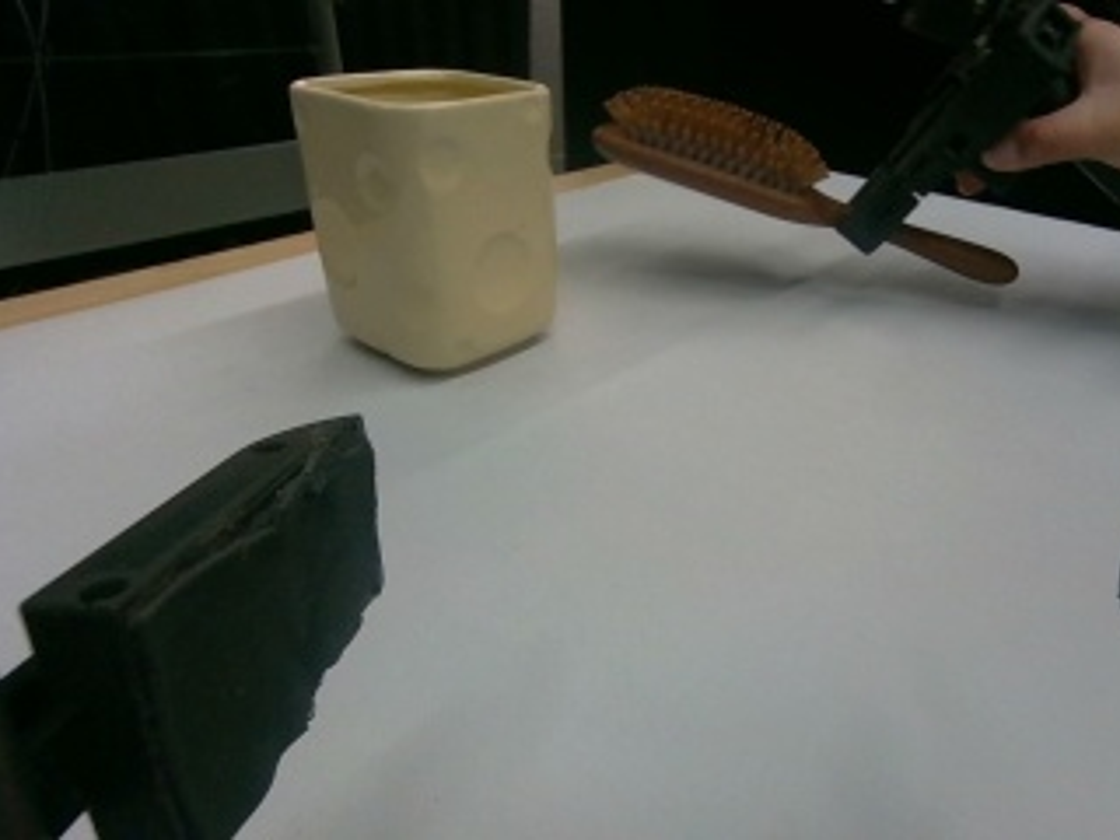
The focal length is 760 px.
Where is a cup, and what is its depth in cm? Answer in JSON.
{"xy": [425, 141], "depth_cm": 27.1}
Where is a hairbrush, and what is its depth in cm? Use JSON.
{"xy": [680, 134], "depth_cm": 39.9}
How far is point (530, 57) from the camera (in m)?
2.44
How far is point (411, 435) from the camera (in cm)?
28.5
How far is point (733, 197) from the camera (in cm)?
40.3
